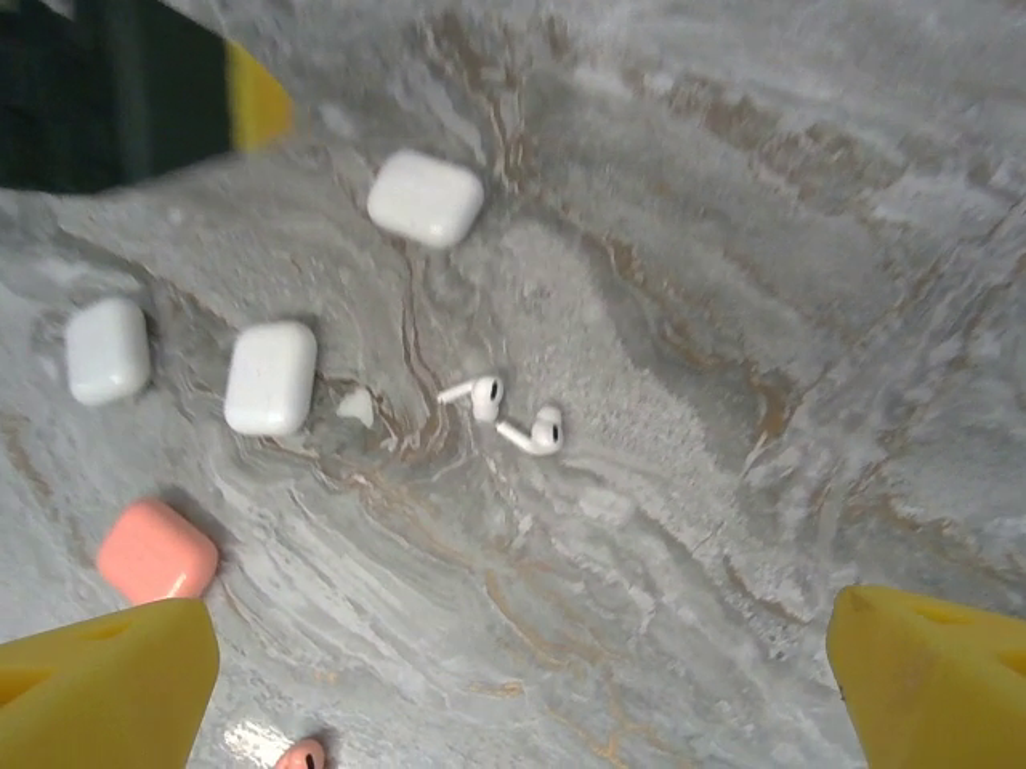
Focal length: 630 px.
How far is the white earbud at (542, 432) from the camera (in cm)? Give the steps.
True size ≈ 2.4 cm
Edges: (513, 442), (562, 426)
Size in the image = √((562 − 513)² + (442 − 426)²) = 52 px
Depth = focal length × true size ÷ size in the image = 630 × 2.4 ÷ 52 = 29.1 cm
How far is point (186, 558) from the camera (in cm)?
29.5
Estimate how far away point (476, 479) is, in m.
0.296
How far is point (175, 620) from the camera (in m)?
0.085
